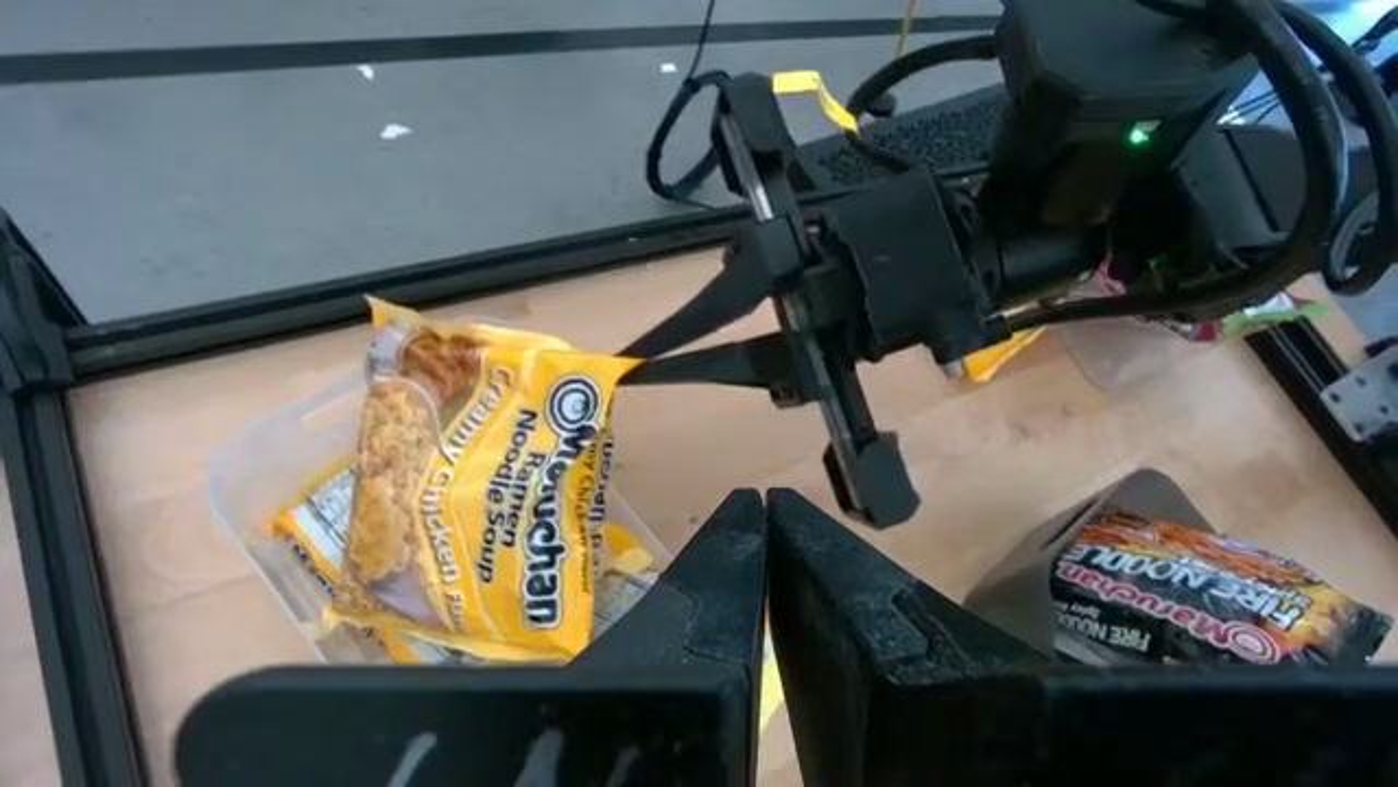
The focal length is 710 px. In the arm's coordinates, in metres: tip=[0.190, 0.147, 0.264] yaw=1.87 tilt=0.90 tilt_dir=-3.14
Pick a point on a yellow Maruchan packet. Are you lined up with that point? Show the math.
Yellow Maruchan packet: at (492, 492)
Going straight down, the gripper lands at: (533, 701)
Offset right in the image ≈ -0.035 m
Offset up in the image ≈ 0.065 m
Image right, in the arm's axes = (cos(yaw), sin(yaw)) = (cos(1.87), sin(1.87)) = (-0.295, 0.956)
Image up, in the arm's axes = (-sin(yaw), cos(yaw)) = (-0.956, -0.295)
Move = offset right × image right + offset up × image up = -0.035 × (-0.295, 0.956) + 0.065 × (-0.956, -0.295) = (-0.052, -0.053) m
Goal = tip + move = (0.190, 0.147) + (-0.052, -0.053) = (0.138, 0.094) m
Length of the move = √((-0.052)² + (-0.053)²) = 0.074 m
Lined up (within 0.02 m)? 0.074 ≥ 0.02, so no
